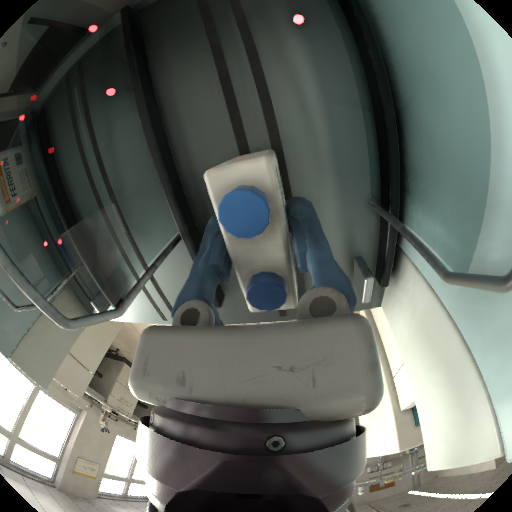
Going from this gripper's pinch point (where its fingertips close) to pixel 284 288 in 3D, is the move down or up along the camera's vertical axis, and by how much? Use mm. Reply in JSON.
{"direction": "down", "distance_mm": 38}

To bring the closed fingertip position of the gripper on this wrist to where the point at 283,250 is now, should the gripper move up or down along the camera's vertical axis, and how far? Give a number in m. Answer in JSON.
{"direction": "down", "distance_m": 0.019}

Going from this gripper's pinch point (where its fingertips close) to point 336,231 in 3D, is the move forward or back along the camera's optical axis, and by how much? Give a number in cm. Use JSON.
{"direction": "forward", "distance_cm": 4.1}

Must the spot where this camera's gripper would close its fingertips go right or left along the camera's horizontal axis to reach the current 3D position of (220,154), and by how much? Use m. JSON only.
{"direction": "left", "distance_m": 0.030}

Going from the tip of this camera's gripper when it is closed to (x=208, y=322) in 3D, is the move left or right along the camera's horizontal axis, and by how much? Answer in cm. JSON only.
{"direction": "left", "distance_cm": 2.1}

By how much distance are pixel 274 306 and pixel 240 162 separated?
0.072 metres

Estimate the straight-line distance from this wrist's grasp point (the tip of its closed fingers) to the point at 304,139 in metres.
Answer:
0.069

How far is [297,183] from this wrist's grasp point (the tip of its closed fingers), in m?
0.049

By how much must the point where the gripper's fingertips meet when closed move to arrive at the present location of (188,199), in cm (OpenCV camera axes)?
(-6.0, -2.6, 3.9)

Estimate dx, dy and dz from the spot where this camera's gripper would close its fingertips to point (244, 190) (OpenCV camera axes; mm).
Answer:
(-8, -2, -48)

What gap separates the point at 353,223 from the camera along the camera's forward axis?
0.511ft

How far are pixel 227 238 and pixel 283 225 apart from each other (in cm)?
2.7

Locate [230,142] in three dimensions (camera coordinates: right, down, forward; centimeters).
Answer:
(-1.9, -8.4, 13.3)

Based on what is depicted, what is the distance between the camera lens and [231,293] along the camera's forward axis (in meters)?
0.212

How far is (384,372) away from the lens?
76.1 centimetres

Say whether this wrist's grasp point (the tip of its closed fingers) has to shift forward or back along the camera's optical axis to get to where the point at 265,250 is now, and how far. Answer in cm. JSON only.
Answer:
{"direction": "back", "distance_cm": 2.6}

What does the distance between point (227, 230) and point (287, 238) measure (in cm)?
2.9

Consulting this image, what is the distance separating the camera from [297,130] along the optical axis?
0.123 m

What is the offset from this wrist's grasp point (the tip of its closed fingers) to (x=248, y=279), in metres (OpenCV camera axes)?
(-0.007, 0.034, -0.016)

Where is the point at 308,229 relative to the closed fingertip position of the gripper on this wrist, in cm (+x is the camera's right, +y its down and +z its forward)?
(2.2, 1.0, -2.8)
